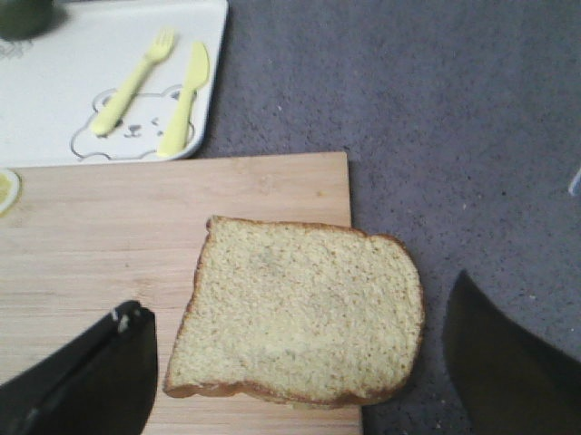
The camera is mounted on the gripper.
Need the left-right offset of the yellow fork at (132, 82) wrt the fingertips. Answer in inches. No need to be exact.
For the yellow fork at (132, 82): 6 in to the left.
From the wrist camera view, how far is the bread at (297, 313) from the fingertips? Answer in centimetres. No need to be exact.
16 cm in a straight line.
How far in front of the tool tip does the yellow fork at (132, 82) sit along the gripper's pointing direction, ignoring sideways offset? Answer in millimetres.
About 354 mm, forward only.
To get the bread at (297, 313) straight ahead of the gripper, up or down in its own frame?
For pointing at the bread at (297, 313), the required vertical shift in the tool frame is down.
